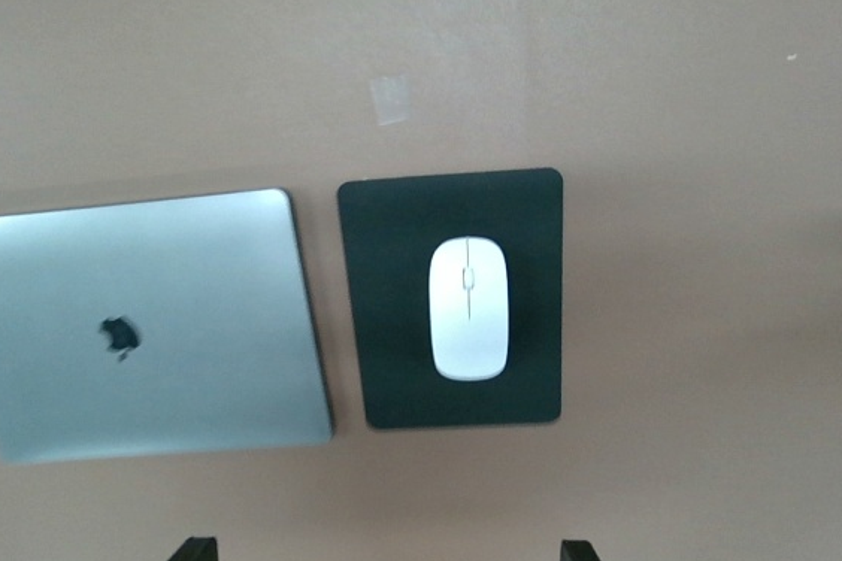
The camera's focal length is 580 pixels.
How much approach distance remains between the fingertips and the closed laptop located at (139, 328) (cm)? A rough figure will do.
Answer:
Still 30 cm.
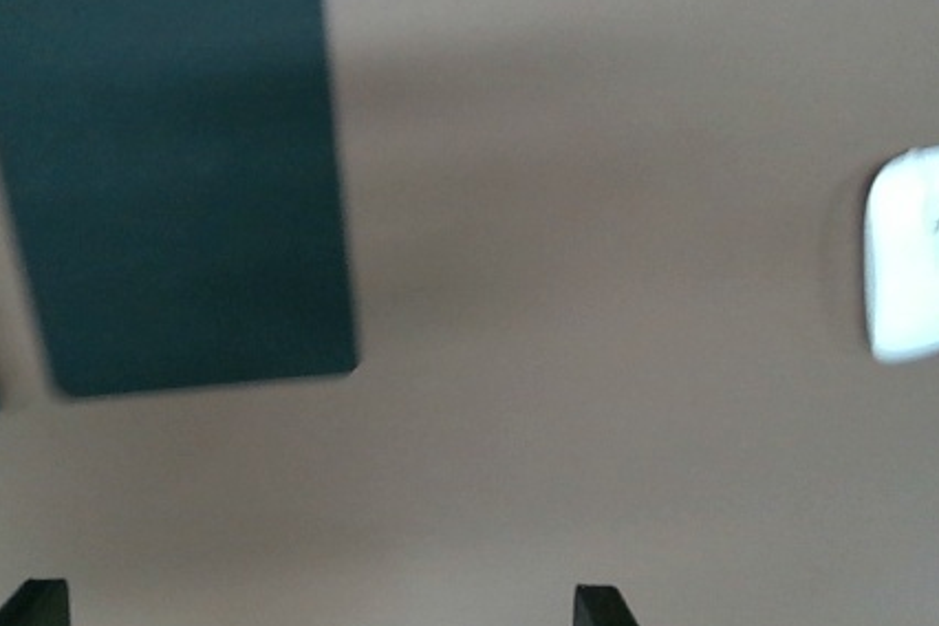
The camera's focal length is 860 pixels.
How much approach distance remains between the fingertips and the mouse located at (926, 250) (cm)? A rough figure will do.
Answer:
Still 28 cm.
